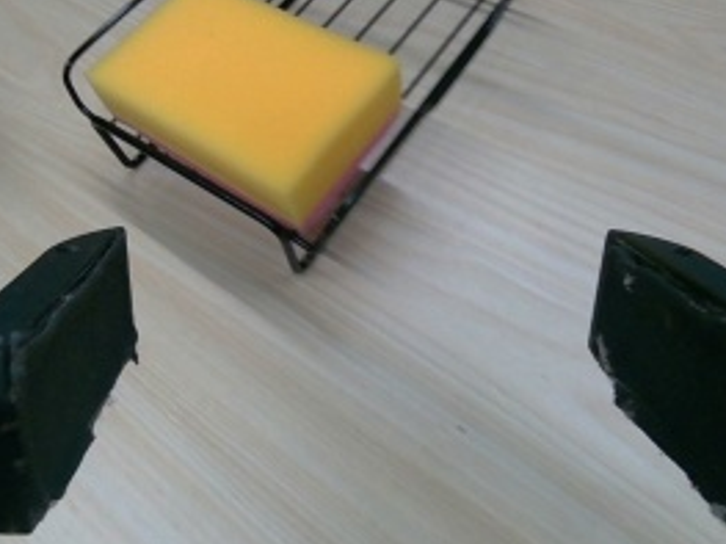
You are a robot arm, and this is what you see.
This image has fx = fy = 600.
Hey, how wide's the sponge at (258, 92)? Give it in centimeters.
7.2 centimeters

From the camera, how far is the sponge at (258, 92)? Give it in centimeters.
22.5 centimeters

